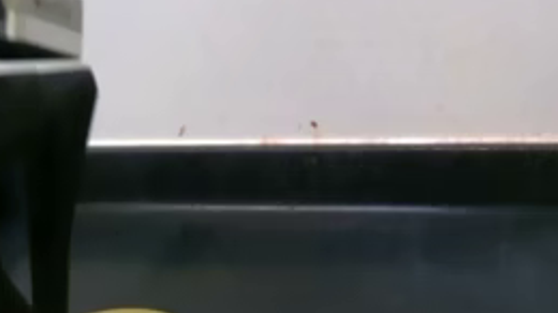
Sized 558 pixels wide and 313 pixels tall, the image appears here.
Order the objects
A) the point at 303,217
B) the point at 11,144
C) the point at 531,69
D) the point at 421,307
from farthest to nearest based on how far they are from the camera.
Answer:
the point at 303,217, the point at 531,69, the point at 421,307, the point at 11,144

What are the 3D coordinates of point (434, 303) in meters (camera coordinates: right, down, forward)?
(0.087, 0.082, 0.383)

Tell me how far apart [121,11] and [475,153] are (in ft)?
0.84

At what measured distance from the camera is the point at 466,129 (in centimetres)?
46.7

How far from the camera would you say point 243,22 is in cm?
47.3

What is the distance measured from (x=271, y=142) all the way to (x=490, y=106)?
15.0cm

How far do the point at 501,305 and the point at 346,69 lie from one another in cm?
18.5

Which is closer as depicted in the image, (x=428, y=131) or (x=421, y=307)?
(x=421, y=307)

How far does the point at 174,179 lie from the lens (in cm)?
51.4

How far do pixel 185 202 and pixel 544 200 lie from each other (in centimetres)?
25.2

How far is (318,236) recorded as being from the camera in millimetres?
461

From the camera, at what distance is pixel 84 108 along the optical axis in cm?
19.7

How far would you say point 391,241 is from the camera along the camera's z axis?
44.8cm

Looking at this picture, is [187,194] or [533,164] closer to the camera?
[533,164]

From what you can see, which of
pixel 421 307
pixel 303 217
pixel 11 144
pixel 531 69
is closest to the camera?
pixel 11 144

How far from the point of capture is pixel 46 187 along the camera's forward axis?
0.635 ft

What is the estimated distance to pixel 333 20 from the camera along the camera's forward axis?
45.9 cm

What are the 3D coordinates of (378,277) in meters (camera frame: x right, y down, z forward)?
(0.060, 0.072, 0.412)

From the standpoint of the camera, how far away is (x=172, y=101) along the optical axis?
506 millimetres

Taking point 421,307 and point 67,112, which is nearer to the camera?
point 67,112

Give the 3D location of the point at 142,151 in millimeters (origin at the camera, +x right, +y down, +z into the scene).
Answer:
(-97, -3, 512)

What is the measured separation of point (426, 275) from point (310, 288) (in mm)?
69

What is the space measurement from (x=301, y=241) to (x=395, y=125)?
0.10 metres
